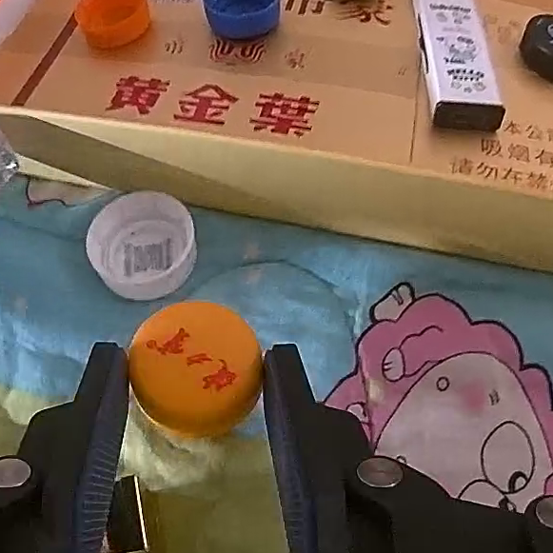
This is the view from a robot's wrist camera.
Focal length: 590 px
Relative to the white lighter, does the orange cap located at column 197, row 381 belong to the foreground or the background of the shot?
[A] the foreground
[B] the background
[A] the foreground
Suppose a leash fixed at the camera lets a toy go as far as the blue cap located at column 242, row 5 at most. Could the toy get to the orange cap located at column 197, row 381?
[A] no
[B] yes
[B] yes
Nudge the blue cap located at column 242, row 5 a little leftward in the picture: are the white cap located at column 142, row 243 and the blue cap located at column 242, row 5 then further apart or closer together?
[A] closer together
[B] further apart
[A] closer together
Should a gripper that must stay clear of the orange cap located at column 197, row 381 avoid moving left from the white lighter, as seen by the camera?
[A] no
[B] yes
[B] yes
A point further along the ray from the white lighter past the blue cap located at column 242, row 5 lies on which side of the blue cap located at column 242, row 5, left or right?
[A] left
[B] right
[A] left
